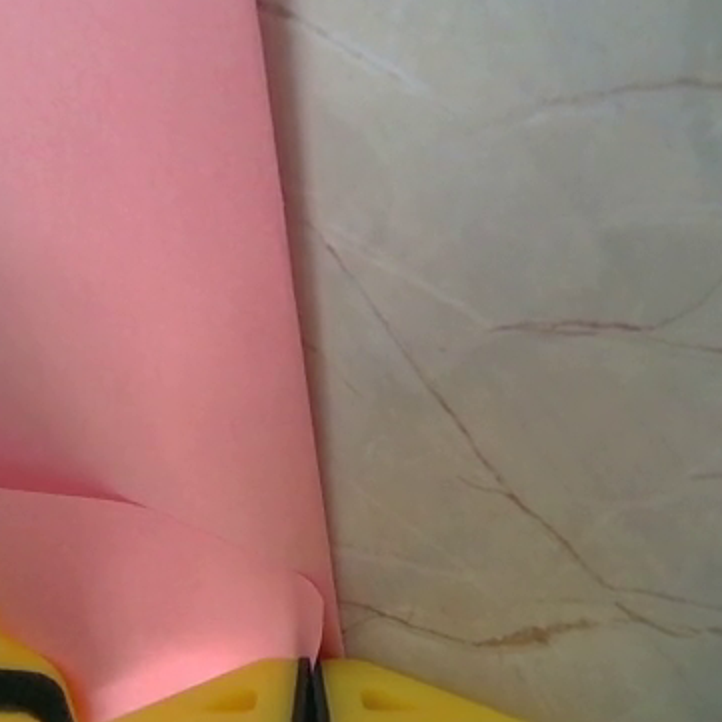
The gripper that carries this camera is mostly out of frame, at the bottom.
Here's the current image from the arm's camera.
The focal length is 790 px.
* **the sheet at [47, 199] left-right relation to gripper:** Left.
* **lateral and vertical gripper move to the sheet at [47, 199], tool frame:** 2.9 cm to the left / 5.4 cm up.
